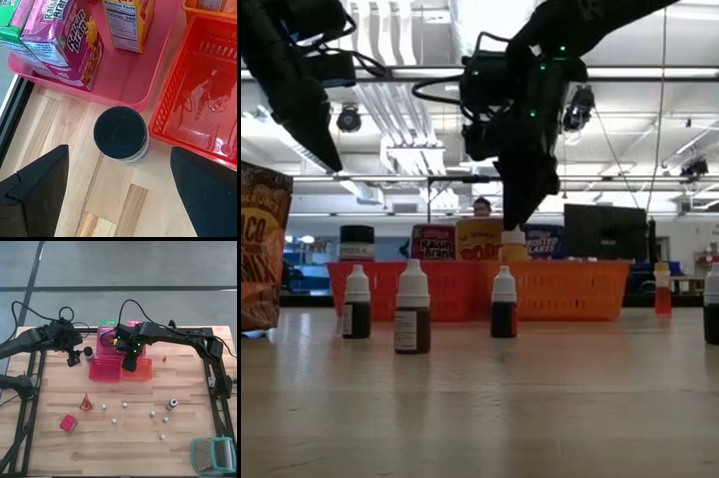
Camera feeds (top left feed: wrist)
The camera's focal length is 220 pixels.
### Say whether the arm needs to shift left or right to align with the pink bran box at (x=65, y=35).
left

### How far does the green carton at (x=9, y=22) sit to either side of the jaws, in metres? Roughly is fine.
left 0.10 meters

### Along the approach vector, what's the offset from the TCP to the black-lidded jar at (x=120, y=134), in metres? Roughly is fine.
roughly 0.07 meters

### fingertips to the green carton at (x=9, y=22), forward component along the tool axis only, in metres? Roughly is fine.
roughly 0.14 meters

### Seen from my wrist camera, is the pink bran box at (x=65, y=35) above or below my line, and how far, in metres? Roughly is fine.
up 0.06 meters

